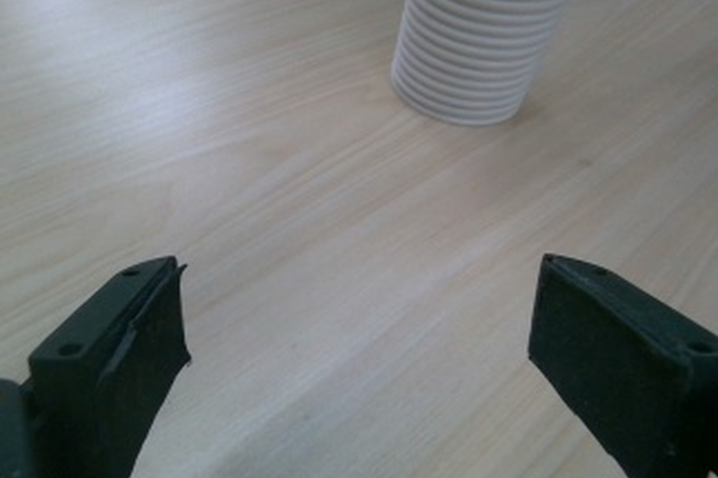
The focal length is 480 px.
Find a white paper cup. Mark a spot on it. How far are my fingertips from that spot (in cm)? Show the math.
Where the fingertips would meet: at (352, 285), depth ≈ 11.4 cm
White paper cup: at (476, 30), depth ≈ 21.0 cm
Ahead = object depth − fingertip depth = 21.0 − 11.4 = 9.6 cm
Right of the fingertips ≈ 6.3 cm
Down from the fingertips ≈ -10.6 cm
Total distance = √(ahead² + right² + down²) = √(9.6² + 6.3² + (-10.6)²) = 15.6 cm
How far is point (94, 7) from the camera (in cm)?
29.7
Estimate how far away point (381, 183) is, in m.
0.22
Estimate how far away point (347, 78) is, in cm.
26.7
